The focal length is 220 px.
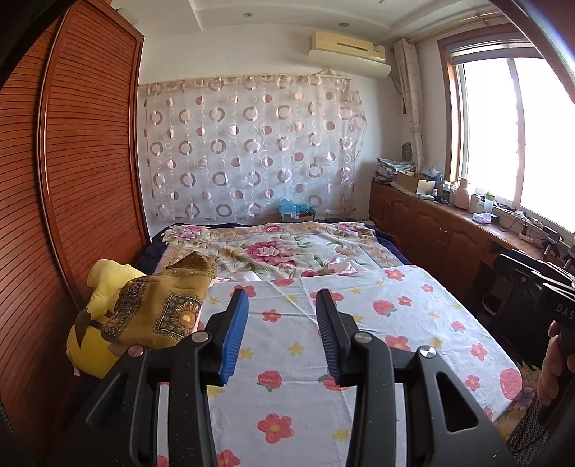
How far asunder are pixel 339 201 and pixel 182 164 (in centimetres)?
161.3

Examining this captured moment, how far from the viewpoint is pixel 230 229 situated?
147.2cm

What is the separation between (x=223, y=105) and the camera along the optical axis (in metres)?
1.72

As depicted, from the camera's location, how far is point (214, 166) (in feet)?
6.35

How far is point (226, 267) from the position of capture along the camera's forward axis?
1.04m

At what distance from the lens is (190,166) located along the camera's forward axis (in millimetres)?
1896

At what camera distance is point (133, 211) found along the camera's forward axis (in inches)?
41.27

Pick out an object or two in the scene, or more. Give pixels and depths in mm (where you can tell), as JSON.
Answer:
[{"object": "sheer circle-print curtain", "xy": [252, 144], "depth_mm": 1914}, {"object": "bright window", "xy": [521, 126]}, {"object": "yellow plush toy", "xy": [93, 345]}]

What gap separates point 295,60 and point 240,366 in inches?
93.42

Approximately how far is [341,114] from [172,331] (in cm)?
224.7

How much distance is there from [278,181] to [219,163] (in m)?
0.59

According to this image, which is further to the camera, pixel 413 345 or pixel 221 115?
pixel 221 115

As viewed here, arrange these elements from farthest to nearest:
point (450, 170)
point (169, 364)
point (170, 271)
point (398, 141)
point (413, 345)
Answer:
point (398, 141) → point (450, 170) → point (170, 271) → point (413, 345) → point (169, 364)

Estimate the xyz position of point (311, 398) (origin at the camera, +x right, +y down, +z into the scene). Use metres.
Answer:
(0.038, 0.206, 0.235)

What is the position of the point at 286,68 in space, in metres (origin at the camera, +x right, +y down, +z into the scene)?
(0.043, -1.663, 1.658)

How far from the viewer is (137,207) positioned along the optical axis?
1094mm

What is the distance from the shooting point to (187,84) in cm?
156.8

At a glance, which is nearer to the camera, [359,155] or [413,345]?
[413,345]
